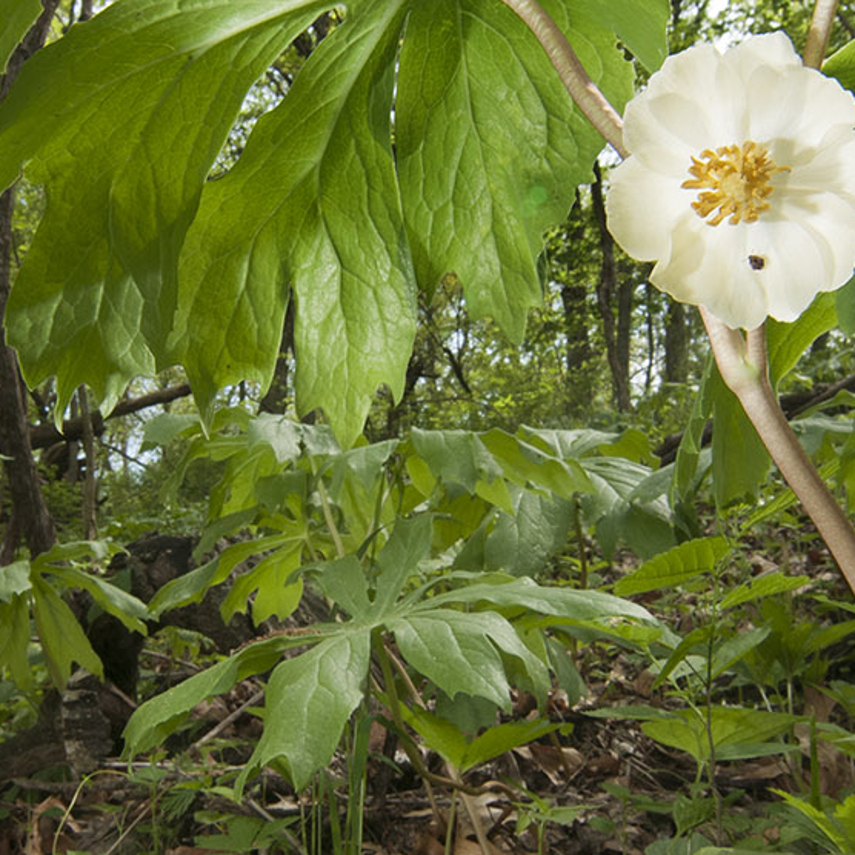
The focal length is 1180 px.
Depth reading at the white flower (centimetres)? Tell me briefly. Answer: The distance from the camera to the white flower is 23 cm.
Depth reading at the surface at x=86, y=351 (centimetres)? Tell me briefly. Answer: The distance from the camera to the surface at x=86, y=351 is 35 cm.
Depth reading at the surface at x=66, y=302 (centimetres)? Tell me briefly. Answer: The distance from the camera to the surface at x=66, y=302 is 34 cm.
